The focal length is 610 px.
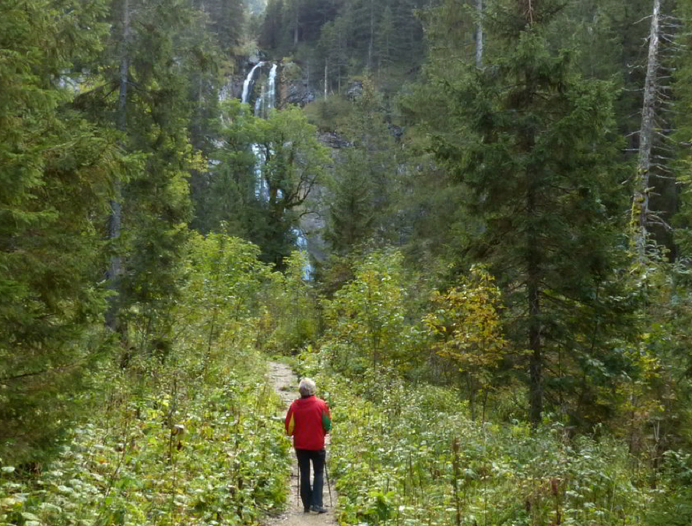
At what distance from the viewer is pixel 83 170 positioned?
5.81 metres

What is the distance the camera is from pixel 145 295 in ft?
47.1

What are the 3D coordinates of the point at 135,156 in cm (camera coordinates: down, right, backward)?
(-112, -220, -627)

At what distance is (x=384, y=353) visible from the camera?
51.4 feet

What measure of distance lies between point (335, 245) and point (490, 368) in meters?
18.0

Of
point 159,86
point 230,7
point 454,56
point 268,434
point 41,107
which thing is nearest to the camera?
point 41,107

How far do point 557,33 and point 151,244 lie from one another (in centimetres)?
1069

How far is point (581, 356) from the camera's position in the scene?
11108 millimetres

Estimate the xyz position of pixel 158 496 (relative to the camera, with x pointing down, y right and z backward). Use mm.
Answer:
(2241, -1805, -5866)

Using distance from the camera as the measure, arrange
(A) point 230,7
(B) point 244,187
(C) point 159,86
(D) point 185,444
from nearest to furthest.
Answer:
1. (D) point 185,444
2. (C) point 159,86
3. (B) point 244,187
4. (A) point 230,7

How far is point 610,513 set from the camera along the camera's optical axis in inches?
273

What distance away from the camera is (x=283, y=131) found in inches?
1549

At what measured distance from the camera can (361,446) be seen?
31.2 ft

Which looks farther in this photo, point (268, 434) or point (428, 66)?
point (428, 66)

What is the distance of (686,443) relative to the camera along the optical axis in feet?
35.3

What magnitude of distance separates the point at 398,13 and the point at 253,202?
32483 millimetres

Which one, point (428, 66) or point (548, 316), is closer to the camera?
point (548, 316)

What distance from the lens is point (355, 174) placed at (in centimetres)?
2911

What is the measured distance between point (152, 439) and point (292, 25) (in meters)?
70.6

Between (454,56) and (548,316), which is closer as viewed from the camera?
(548,316)

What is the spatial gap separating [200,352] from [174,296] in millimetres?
1567

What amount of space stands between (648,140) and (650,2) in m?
12.3

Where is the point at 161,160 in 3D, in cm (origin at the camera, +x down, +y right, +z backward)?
(-251, -452, -1467)
